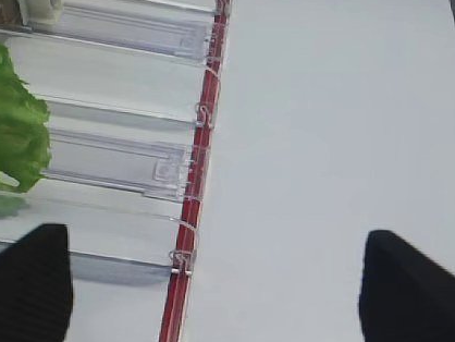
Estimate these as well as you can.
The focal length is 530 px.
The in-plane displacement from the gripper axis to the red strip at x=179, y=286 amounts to 0.02 metres left and 0.11 metres down.
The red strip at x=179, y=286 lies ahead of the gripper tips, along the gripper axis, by 0.14 metres.
